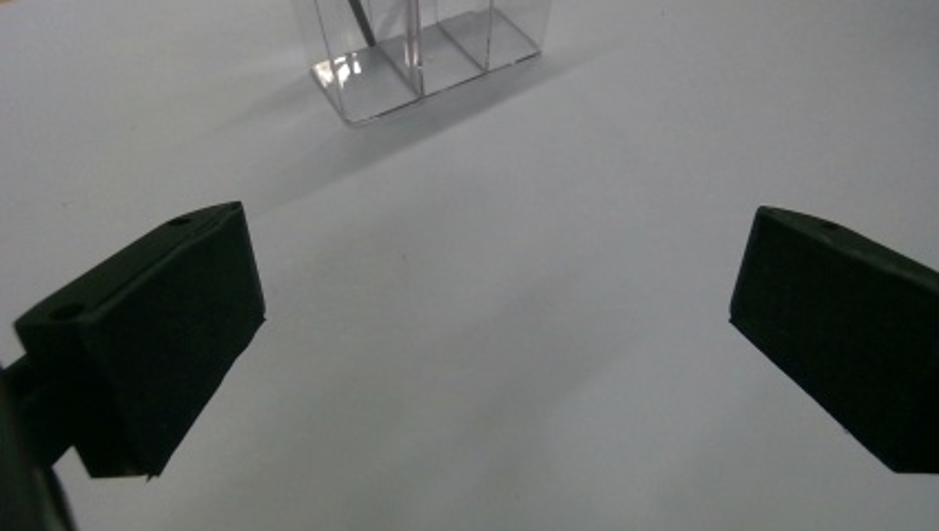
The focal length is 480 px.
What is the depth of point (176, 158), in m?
0.237
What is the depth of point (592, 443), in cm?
17.1
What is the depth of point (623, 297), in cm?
20.2
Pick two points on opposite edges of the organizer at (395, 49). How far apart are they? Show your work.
True size: about 11.5 cm
Opposite edges: (308, 61), (514, 61)
Size in pixels = 514 - 308 = 206 px
